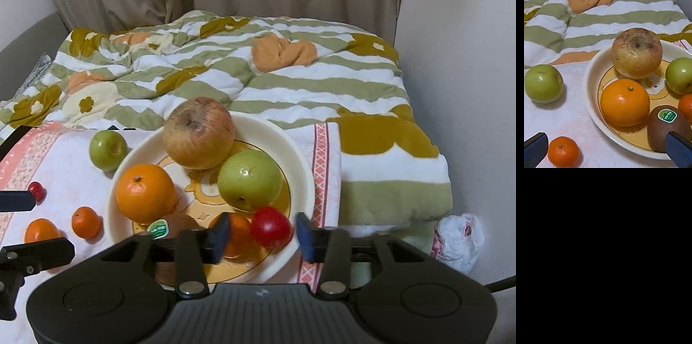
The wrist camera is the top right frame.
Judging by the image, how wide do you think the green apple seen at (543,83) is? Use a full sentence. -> Measured across, the green apple seen at (543,83) comes to 2.1 in.
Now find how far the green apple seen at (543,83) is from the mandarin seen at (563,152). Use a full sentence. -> A straight line from the mandarin seen at (563,152) to the green apple seen at (543,83) would be 3.5 in long.
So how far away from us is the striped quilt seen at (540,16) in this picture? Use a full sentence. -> From the viewpoint of this photo, the striped quilt seen at (540,16) is 25.4 in away.
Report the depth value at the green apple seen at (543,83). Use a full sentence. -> The green apple seen at (543,83) has a depth from the camera of 9.9 in.
